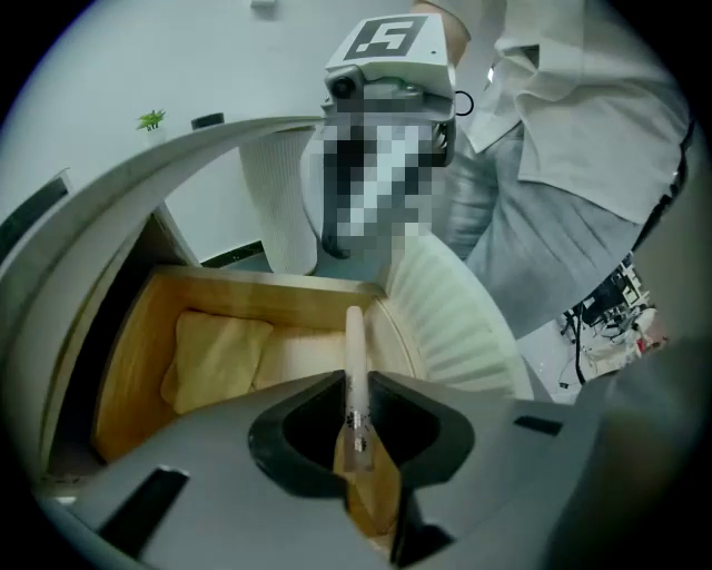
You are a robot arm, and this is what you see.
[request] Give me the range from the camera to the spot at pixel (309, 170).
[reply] Maybe 108 millimeters.
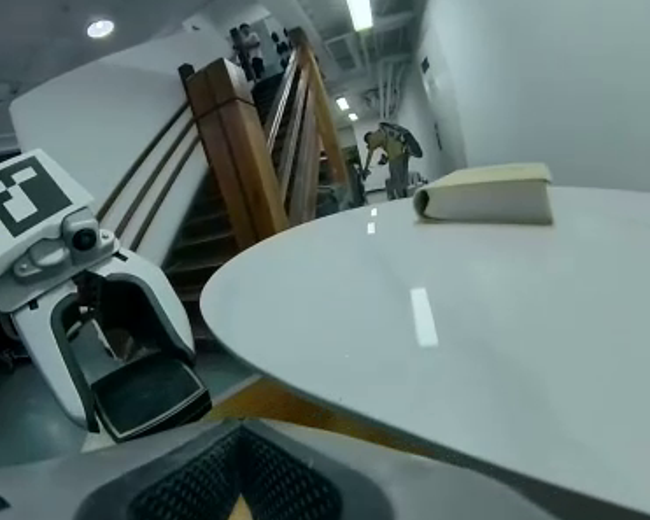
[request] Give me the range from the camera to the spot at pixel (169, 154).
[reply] Maybe 2189 millimeters.
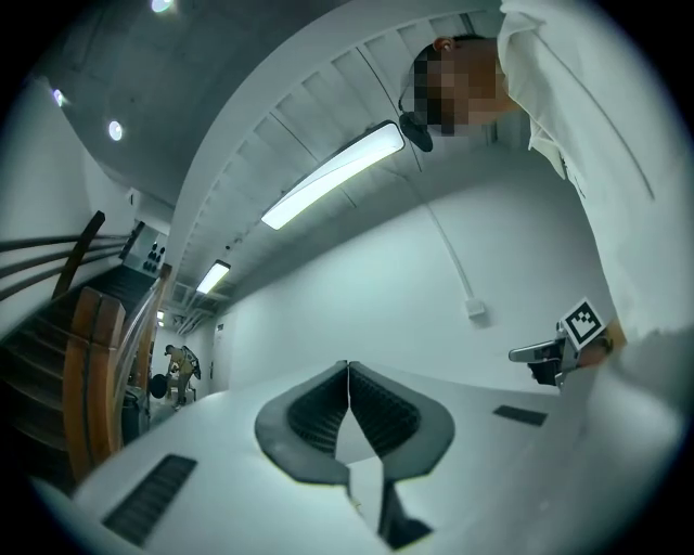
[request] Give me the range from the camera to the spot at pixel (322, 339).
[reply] Maybe 1268 millimeters.
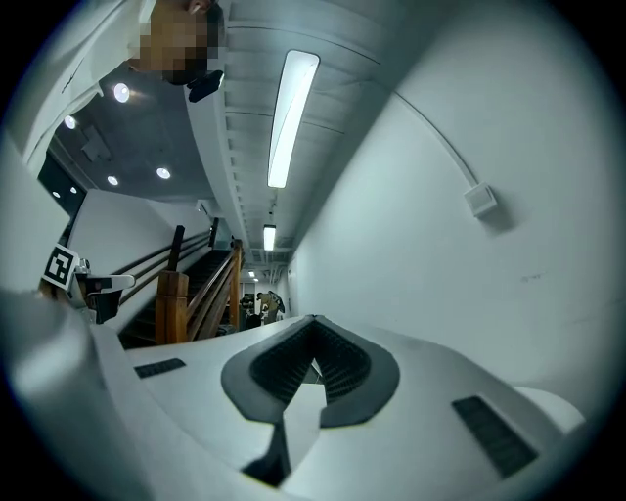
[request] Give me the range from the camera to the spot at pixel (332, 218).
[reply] Maybe 1515 millimeters.
